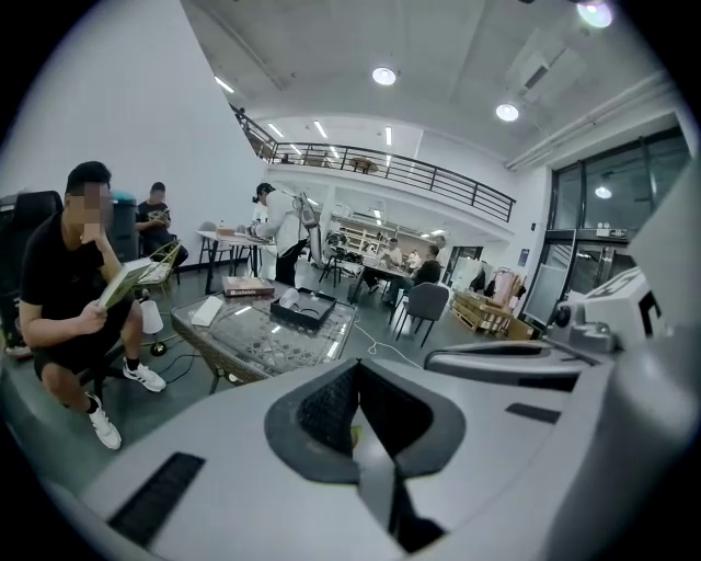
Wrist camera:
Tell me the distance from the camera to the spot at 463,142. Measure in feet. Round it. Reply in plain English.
11 ft, roughly.
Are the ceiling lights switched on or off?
The ceiling lights are switched on.
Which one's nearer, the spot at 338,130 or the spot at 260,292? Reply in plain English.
The spot at 260,292 is closer.
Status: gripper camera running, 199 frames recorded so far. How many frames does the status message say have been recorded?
199 frames
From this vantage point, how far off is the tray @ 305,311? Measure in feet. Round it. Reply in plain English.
2 ft, roughly.
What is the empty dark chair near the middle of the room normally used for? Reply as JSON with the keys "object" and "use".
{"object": "chair", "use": "sitting on"}
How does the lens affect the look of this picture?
It is a wide fisheye view, with curved lines and dark corners around the image.
